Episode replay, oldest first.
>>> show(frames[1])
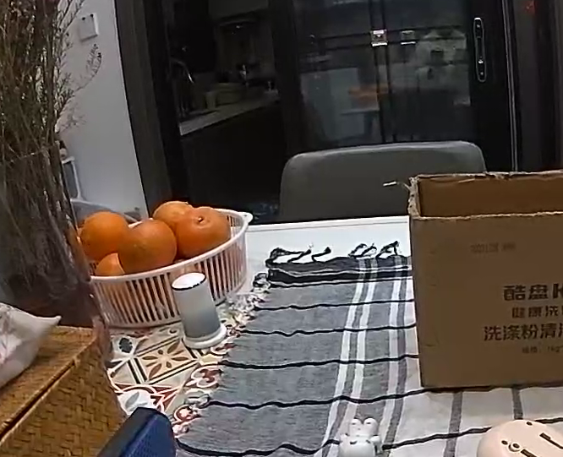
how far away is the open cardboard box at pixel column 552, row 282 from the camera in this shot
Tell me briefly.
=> The camera is 342 mm from the open cardboard box at pixel column 552, row 282.
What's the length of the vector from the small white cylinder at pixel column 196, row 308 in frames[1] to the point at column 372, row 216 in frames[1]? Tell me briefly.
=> ~451 mm
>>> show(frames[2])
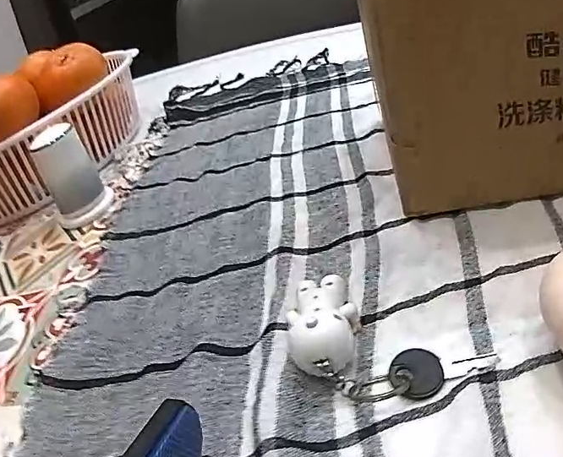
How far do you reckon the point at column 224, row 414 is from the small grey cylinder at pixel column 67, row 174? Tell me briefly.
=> Just about 249 mm.
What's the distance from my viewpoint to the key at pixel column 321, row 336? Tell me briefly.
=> About 192 mm from the camera.
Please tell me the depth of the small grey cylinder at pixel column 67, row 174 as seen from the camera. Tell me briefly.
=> 372 mm, roughly.
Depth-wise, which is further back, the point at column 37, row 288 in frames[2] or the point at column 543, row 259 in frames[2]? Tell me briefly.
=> The point at column 37, row 288 in frames[2], by depth.
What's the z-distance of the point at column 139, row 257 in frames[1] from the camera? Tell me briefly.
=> Somewhere near 588 mm.
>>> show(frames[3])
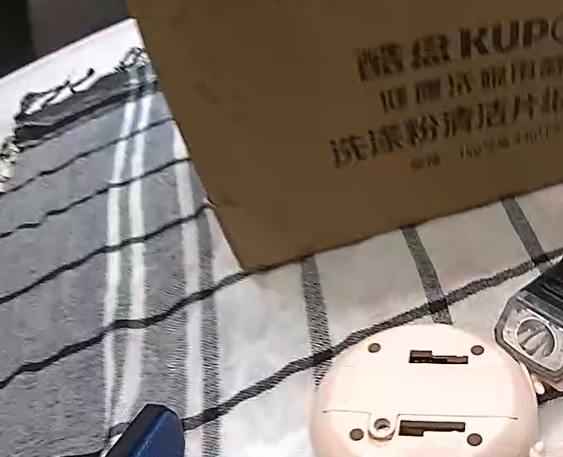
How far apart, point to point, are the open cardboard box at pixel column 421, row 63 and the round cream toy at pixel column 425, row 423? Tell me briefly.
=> That's roughly 122 mm.
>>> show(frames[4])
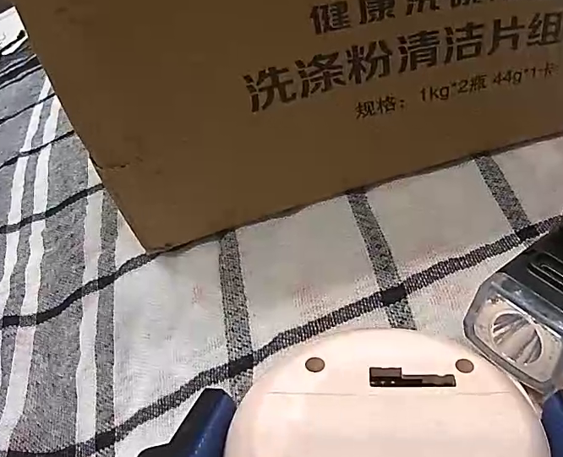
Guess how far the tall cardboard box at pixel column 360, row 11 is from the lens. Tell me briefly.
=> It's roughly 133 mm from the lens.
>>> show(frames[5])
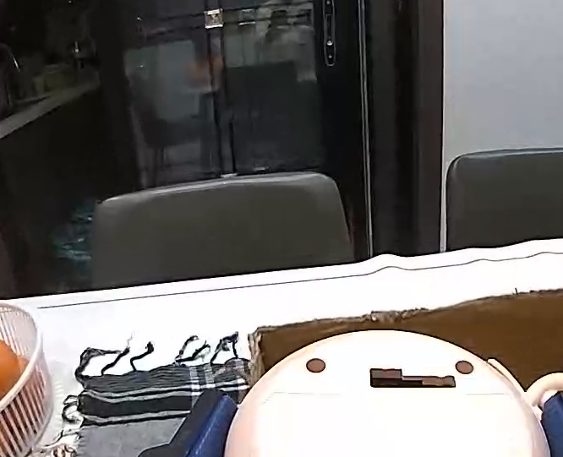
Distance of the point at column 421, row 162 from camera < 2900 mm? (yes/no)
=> yes
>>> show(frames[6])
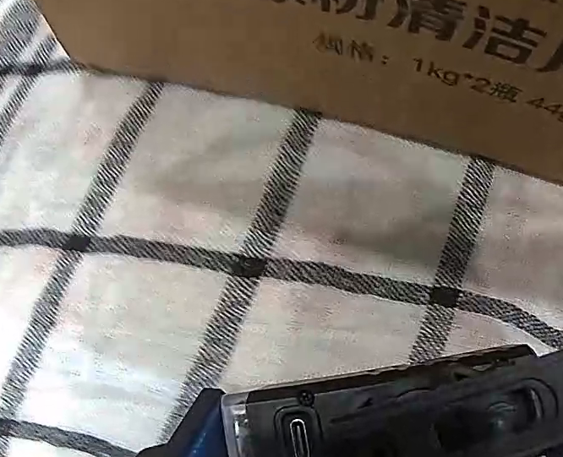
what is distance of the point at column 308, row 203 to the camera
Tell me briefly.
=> I'd estimate 137 mm.
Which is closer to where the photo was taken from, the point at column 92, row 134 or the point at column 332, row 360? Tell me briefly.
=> The point at column 332, row 360 is nearer the lens.
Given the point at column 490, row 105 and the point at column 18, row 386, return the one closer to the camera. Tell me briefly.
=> The point at column 490, row 105 is in front.
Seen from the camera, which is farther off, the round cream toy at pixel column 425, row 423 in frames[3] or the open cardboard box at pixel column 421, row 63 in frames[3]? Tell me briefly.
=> That's the open cardboard box.
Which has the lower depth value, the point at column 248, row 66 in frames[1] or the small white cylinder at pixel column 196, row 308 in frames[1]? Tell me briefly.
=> The small white cylinder at pixel column 196, row 308 in frames[1] sits closer.
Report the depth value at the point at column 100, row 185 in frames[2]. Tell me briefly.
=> About 398 mm from the camera.
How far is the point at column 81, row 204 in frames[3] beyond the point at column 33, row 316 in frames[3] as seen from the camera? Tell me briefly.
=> That's about 61 mm.
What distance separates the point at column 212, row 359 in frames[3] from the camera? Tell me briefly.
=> The camera is 214 mm from the point at column 212, row 359 in frames[3].
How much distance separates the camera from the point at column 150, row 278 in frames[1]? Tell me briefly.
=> Its depth is about 593 mm.
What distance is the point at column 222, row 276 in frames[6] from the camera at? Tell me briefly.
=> About 133 mm from the camera.
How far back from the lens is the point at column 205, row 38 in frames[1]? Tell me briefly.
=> Somewhere near 3596 mm.
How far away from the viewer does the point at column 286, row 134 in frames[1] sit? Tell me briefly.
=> The depth is 1826 mm.
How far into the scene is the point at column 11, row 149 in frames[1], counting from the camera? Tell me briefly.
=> 455 mm from the camera.
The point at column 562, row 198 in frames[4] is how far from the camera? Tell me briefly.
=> Close to 165 mm.
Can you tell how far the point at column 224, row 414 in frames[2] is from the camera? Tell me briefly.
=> It's roughly 202 mm from the lens.
